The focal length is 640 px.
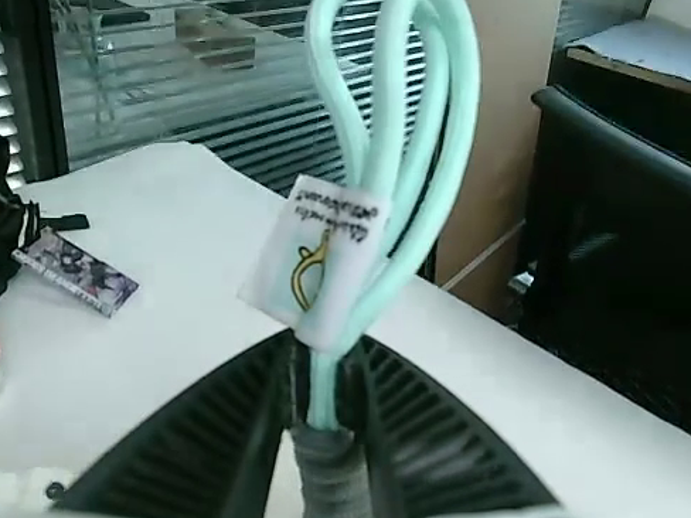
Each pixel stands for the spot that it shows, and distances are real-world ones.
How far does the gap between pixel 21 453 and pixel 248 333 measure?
20.3 centimetres

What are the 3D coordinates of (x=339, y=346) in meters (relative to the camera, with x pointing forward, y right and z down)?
(0.127, -0.001, 0.017)

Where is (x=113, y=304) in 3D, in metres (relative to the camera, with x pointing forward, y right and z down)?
(0.590, -0.212, 0.042)

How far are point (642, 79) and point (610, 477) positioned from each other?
1404 millimetres

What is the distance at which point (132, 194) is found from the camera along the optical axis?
2.510ft

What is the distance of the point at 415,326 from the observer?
24.51 inches

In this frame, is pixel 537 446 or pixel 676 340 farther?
pixel 676 340

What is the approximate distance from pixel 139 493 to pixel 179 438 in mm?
12

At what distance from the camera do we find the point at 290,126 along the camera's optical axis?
1088mm

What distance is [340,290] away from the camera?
0.400 ft

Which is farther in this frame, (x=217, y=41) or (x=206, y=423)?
(x=217, y=41)

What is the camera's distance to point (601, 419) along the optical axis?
551mm

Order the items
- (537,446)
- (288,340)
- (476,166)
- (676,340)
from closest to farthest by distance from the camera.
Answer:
(288,340)
(537,446)
(676,340)
(476,166)

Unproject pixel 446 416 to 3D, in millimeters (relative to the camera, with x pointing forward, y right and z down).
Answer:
(107, 17, 26)

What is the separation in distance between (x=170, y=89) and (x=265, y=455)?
85.1 cm

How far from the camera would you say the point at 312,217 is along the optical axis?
0.415 ft

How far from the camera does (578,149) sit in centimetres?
63.5

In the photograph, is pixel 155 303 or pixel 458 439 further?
pixel 155 303

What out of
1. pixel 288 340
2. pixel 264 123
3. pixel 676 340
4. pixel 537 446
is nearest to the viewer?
pixel 288 340

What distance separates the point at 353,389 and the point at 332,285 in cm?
2.1

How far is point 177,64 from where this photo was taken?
0.873 metres

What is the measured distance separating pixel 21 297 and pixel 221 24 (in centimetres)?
49.2

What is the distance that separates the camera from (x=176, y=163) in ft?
2.774
